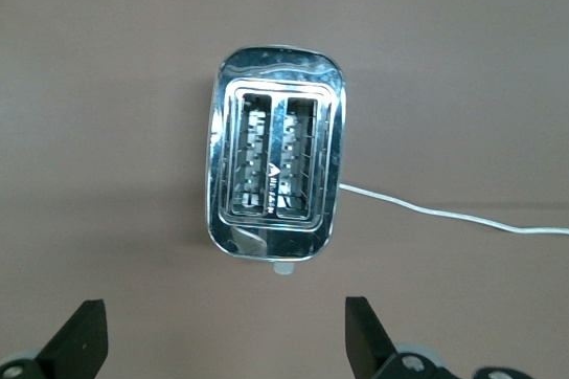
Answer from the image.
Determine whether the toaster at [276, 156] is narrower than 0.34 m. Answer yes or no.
yes

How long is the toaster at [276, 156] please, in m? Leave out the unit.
0.249

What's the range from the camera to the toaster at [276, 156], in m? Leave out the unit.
0.467

